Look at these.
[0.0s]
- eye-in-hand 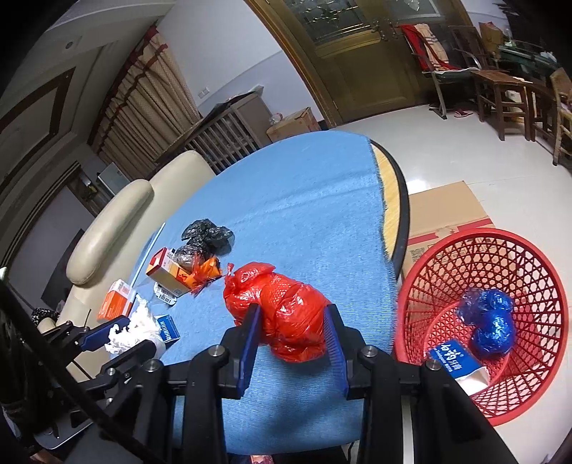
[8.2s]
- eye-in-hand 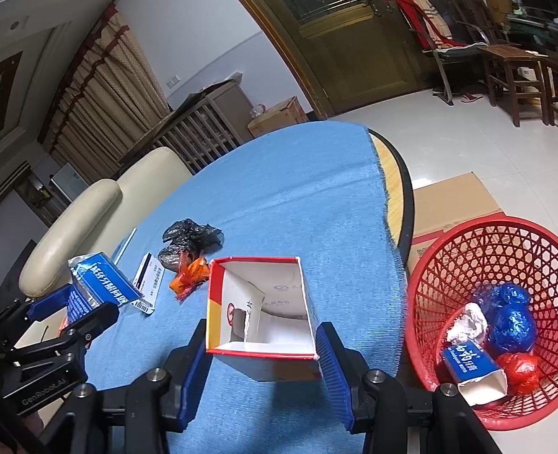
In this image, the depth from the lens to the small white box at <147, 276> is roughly 40.9 centimeters.
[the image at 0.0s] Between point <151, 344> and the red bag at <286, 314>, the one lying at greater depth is point <151, 344>.
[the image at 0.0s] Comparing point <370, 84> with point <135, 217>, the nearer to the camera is point <135, 217>.
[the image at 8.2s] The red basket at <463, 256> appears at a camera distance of 25.3 centimeters.
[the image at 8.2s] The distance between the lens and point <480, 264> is 25.4 centimeters.
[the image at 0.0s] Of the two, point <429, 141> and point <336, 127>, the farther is point <336, 127>.
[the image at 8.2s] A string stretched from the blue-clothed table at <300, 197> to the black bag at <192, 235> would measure 18.8 centimeters.
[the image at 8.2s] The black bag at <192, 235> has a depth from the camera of 41.0 centimeters.
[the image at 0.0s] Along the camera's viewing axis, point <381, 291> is 18.4 centimeters out.
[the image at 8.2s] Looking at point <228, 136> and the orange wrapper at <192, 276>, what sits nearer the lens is the orange wrapper at <192, 276>.
